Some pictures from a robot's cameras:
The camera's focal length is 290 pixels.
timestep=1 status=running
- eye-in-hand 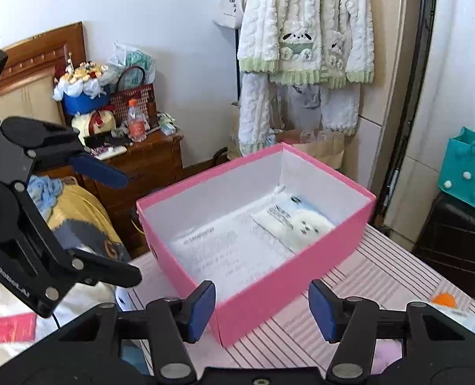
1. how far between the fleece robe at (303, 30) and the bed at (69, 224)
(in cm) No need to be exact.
100
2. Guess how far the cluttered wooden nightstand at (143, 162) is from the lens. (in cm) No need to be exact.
113
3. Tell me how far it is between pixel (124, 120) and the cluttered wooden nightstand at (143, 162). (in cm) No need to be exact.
23
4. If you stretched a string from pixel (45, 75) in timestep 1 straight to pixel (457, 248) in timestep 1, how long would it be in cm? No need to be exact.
170
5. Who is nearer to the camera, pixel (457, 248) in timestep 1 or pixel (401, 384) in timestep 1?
pixel (401, 384) in timestep 1
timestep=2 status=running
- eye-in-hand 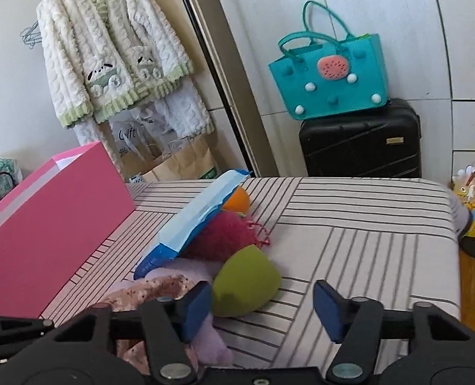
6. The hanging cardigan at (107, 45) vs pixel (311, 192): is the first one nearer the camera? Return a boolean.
False
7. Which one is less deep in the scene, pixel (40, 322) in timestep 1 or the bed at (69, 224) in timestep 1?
pixel (40, 322) in timestep 1
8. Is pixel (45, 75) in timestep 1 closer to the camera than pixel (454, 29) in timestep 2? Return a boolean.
False
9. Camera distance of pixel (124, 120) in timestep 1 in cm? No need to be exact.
118
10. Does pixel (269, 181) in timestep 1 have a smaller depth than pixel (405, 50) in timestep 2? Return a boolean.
True
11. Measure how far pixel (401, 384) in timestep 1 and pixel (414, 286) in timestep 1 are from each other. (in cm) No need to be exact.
44
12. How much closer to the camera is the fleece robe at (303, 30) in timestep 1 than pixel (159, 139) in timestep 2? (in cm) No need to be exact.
68
